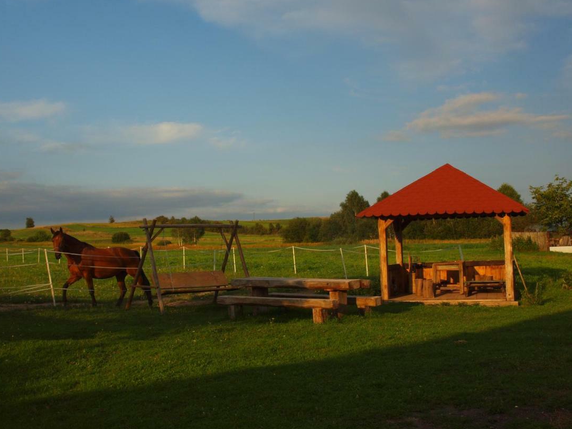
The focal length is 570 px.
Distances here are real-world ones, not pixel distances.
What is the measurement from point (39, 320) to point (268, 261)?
20.1 m

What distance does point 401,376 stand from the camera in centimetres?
718

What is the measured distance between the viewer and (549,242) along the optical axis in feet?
145

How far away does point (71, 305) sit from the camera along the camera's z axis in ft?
46.9

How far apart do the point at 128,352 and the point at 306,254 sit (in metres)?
30.7

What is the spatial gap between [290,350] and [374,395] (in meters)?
2.81

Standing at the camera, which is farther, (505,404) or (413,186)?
(413,186)

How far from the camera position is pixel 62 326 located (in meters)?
11.1

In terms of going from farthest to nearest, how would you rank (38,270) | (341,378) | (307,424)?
1. (38,270)
2. (341,378)
3. (307,424)

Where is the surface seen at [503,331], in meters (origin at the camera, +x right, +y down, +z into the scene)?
(3.98, 2.14, 10.39)

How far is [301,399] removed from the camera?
6.36 metres

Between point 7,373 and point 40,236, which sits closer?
point 7,373

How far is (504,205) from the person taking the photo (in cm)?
1424

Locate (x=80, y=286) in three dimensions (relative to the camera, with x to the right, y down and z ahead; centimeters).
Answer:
(-711, 249, 1960)

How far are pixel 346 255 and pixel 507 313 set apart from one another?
26295 millimetres

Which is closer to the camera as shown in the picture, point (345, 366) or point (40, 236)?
point (345, 366)

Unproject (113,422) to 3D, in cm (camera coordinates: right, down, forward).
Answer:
(-176, 213, 580)

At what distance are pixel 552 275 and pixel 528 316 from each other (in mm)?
10225

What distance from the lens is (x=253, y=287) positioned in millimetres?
13375

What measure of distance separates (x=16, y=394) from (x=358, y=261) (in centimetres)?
2603

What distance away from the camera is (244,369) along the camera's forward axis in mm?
7865

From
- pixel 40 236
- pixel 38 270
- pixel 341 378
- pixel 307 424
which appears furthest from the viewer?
pixel 40 236

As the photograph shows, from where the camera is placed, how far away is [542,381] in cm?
668
